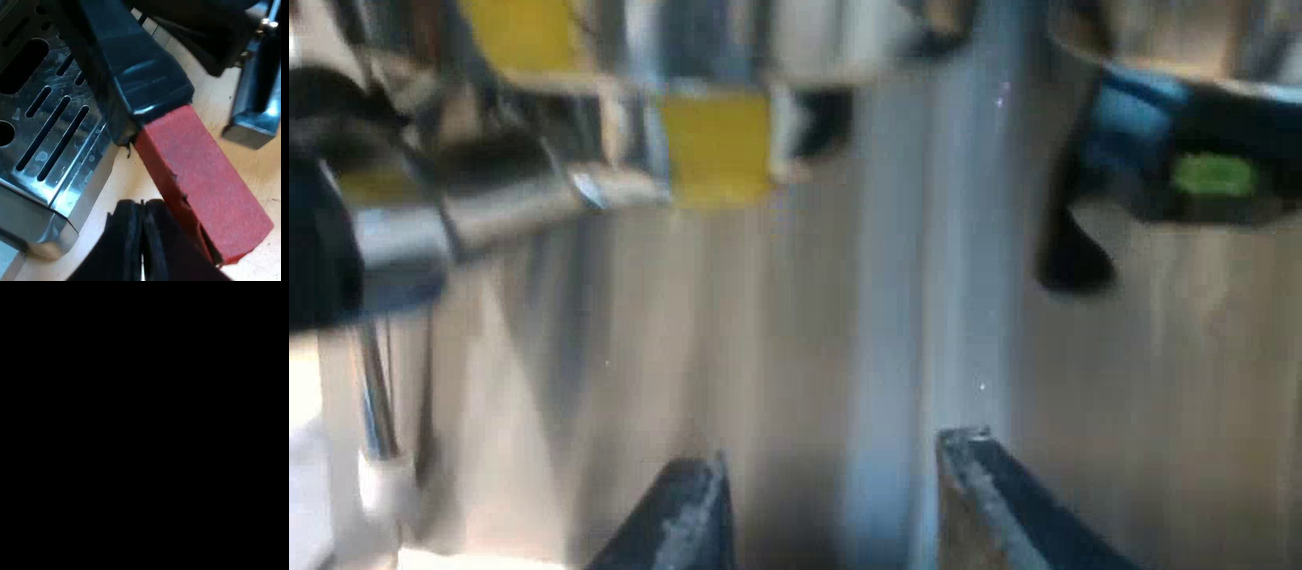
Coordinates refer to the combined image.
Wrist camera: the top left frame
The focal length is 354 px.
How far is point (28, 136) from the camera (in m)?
0.244
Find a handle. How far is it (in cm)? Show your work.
Location: (173, 132)
Endpoints: (155, 120), (248, 252)
Size in pixels = √((248 − 155)² + (252 − 120)²) = 161 px
Actual size ≈ 4.5 cm
Depth = focal length × actual size ÷ size in pixels = 354 × 4.5 ÷ 161 = 9.9 cm
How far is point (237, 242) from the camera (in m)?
0.097
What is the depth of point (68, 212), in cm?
23.2
